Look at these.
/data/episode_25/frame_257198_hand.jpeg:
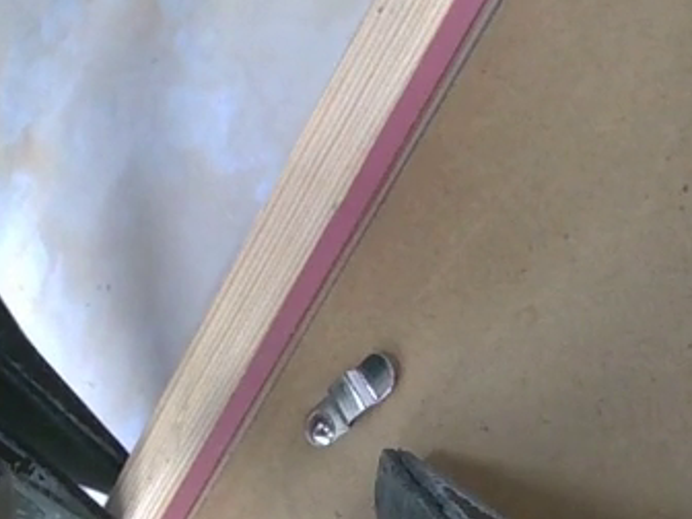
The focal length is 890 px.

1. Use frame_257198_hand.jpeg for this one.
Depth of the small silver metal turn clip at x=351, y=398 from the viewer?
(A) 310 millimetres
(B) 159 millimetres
(B)
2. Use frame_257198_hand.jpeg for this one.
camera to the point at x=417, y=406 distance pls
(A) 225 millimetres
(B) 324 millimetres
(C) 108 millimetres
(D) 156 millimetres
(D)
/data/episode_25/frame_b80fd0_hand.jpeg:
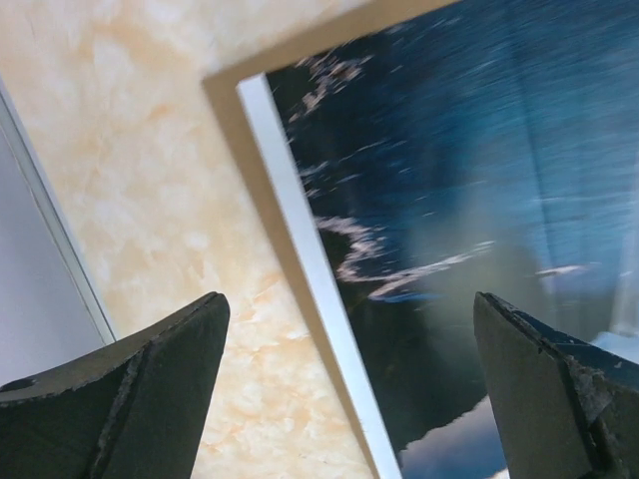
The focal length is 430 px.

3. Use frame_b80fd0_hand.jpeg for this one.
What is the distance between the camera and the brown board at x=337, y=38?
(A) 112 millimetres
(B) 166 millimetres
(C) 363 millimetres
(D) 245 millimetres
(D)
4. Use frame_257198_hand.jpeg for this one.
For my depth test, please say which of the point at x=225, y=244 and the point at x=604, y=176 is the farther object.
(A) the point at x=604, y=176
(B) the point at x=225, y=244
(B)
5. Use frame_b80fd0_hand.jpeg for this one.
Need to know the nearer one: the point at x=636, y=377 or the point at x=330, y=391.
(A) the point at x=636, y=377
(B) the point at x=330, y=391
(A)
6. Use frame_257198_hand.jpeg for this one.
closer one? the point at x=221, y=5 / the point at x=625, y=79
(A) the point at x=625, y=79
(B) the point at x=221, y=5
(A)
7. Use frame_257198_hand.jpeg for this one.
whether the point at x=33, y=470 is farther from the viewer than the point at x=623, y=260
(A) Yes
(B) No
(A)
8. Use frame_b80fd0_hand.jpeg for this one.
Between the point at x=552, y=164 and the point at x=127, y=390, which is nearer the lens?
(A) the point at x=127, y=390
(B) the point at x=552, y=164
(A)
